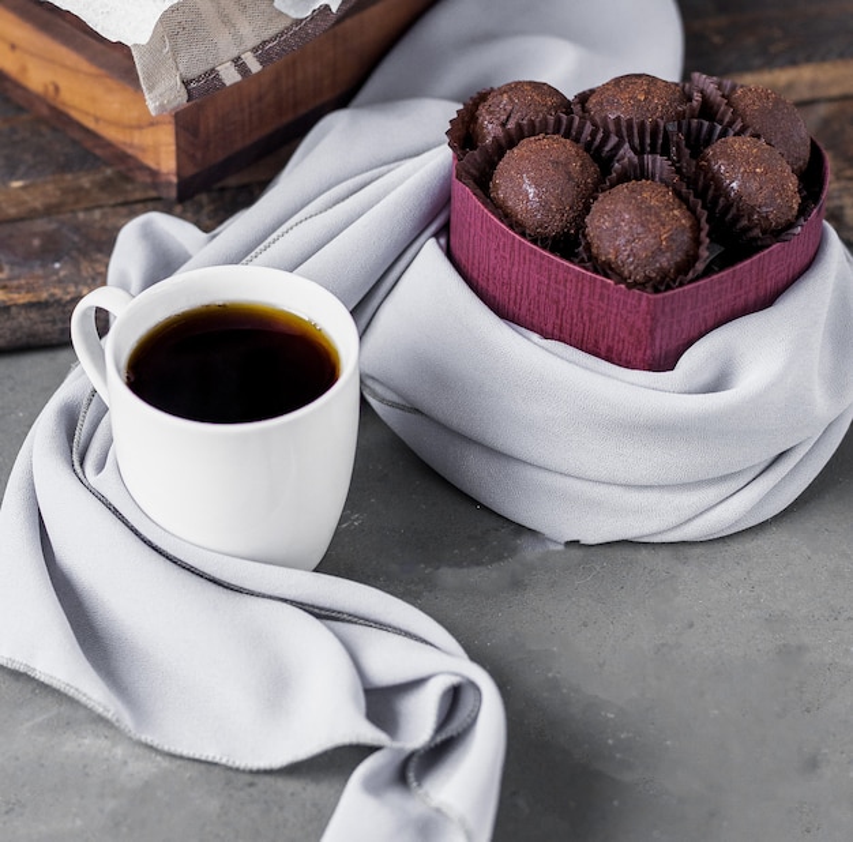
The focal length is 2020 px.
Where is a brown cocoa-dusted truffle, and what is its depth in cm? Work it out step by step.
Position in the image: (545, 185)
Endpoints: (504, 213), (590, 157)
Size in the image = sqrt((590 - 504)^2 + (213 - 157)^2) = 103 px
Physical size ≈ 3.6 cm
Distance = focal length * physical size / size in the image = 2020 * 3.6 / 103 = 70.6 cm
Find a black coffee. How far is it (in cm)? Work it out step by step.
Position in the image: (233, 363)
Endpoints: (127, 368), (337, 360)
Size in the image = sqrt((337 - 127)^2 + (368 - 360)^2) = 210 px
Physical size ≈ 7.1 cm
Distance = focal length * physical size / size in the image = 2020 * 7.1 / 210 = 68.3 cm
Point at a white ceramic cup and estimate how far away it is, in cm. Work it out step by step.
Position in the image: (229, 459)
Endpoints: (115, 288), (322, 557)
Size in the image = sqrt((322 - 115)^2 + (557 - 288)^2) = 339 px
Physical size ≈ 11.4 cm
Distance = focal length * physical size / size in the image = 2020 * 11.4 / 339 = 67.9 cm
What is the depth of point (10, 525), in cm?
70.4
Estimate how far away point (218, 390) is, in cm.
67.6
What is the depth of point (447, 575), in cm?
72.5
